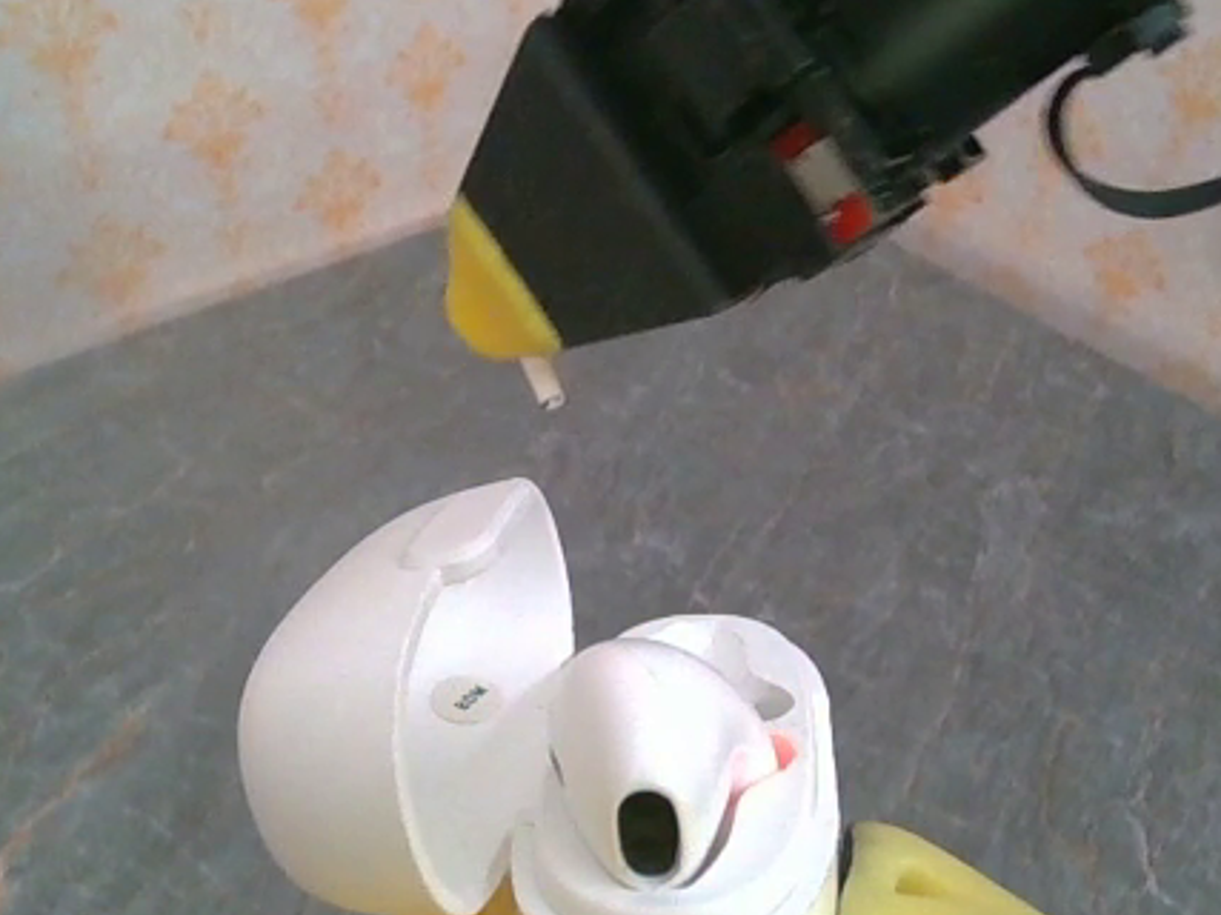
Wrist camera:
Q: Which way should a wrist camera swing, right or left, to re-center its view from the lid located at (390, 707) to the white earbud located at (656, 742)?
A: right
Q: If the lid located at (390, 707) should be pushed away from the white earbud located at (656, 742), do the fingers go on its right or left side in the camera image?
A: right
